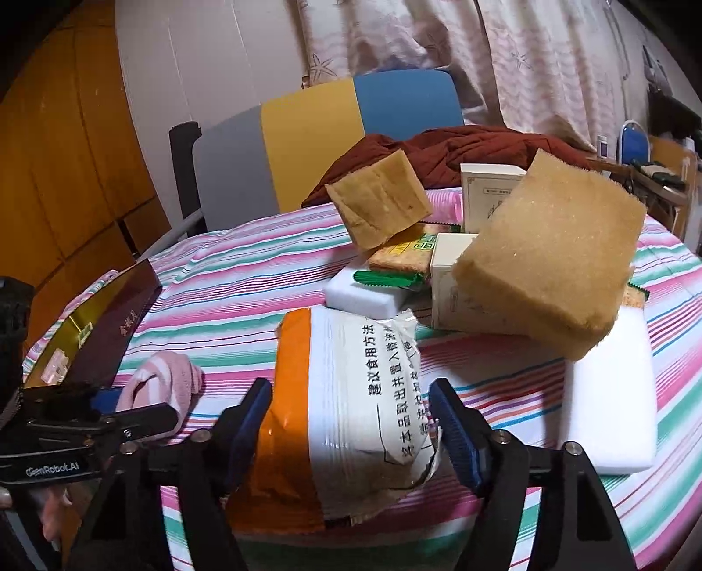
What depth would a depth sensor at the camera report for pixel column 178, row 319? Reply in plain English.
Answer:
Relative to the camera, pixel column 178, row 319 sits at a depth of 10.1 inches.
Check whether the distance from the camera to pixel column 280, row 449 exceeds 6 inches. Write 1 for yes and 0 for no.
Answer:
0
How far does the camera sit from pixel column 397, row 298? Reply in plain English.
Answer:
Relative to the camera, pixel column 397, row 298 sits at a depth of 7.5 inches.
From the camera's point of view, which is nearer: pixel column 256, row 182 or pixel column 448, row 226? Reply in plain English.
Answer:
When pixel column 256, row 182 and pixel column 448, row 226 are compared by distance to the camera, the closer is pixel column 448, row 226.
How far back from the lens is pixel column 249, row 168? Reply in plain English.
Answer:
Relative to the camera, pixel column 249, row 168 sits at a depth of 35.6 inches.
